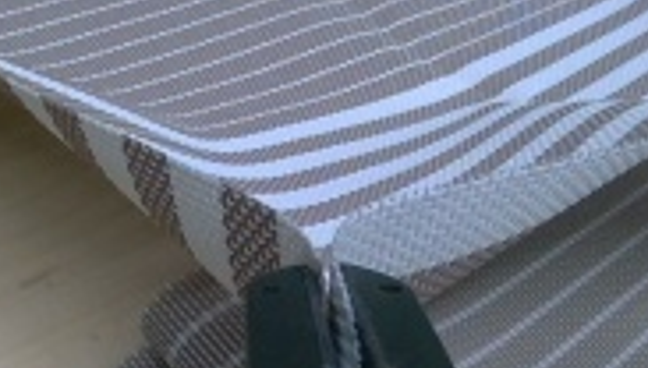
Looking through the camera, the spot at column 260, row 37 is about 0.321 meters away.
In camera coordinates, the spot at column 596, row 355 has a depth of 0.235 meters.
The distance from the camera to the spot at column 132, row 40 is 0.303 meters.
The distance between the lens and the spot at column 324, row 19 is 0.339 meters.
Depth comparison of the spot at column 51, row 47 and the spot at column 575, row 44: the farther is the spot at column 575, row 44.
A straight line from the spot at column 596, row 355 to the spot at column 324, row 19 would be 0.180 meters long.
